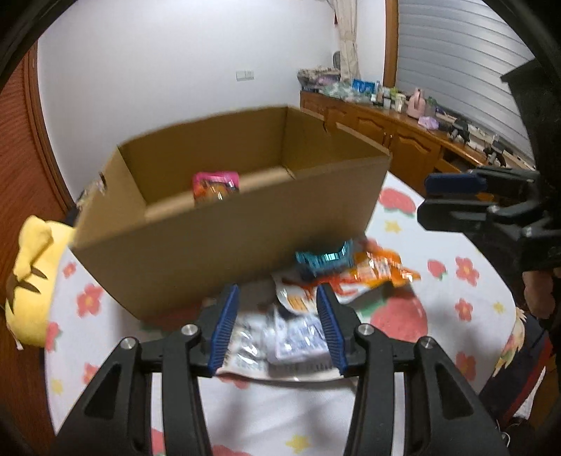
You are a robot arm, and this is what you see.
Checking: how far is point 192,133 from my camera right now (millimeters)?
302 mm.
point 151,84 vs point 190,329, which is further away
Point 151,84.
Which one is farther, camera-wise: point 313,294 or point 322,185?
Point 313,294.
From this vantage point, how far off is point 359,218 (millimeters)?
244 mm.
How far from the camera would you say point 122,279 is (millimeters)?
139 mm.
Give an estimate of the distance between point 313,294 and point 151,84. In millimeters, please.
2011 mm.
